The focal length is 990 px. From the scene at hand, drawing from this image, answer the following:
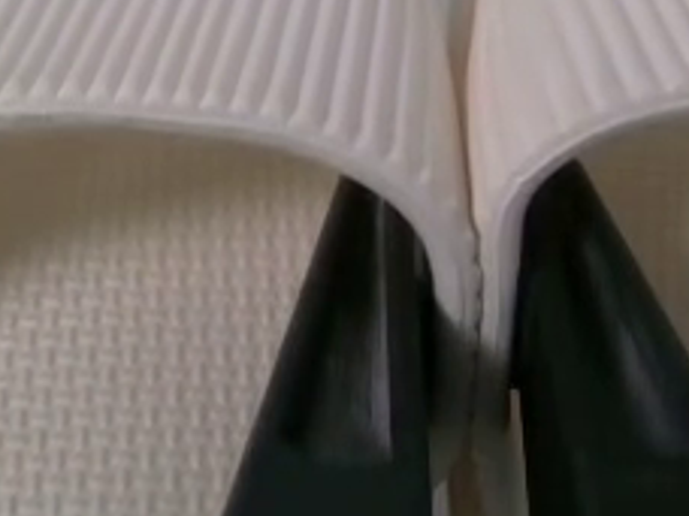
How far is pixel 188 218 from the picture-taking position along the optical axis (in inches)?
7.19

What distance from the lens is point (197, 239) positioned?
18.3 centimetres

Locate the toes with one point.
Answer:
(213, 34)

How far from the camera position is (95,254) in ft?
0.593

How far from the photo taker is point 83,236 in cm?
18.0
